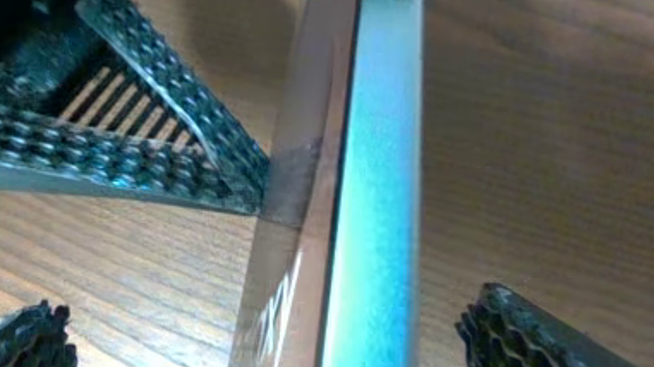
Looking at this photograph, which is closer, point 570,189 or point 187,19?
point 570,189

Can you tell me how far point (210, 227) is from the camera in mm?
236

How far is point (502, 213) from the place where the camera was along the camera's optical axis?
9.13 inches

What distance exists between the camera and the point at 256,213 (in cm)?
14.1

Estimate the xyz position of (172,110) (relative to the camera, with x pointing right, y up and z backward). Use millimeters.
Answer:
(-41, 19, -143)

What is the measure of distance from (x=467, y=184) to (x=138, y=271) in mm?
142

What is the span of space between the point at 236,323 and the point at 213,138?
0.361 feet

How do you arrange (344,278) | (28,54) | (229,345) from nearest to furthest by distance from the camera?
(344,278)
(28,54)
(229,345)

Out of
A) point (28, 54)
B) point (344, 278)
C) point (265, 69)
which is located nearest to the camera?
point (344, 278)

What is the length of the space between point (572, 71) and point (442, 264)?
0.324 feet

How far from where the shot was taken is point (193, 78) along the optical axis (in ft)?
0.481

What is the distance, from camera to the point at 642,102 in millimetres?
240

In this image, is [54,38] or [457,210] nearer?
[54,38]

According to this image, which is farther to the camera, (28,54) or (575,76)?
(575,76)

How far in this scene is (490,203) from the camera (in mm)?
233

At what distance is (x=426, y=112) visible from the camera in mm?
243

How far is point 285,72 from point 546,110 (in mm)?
110

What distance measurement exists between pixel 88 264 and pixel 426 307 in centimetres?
14.2

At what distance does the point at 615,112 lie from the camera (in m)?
0.239

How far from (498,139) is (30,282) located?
0.210 meters

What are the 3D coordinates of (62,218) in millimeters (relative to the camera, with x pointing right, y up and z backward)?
(-120, -16, -240)

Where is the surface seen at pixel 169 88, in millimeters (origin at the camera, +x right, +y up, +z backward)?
(-42, 25, -143)

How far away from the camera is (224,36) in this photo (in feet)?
0.843
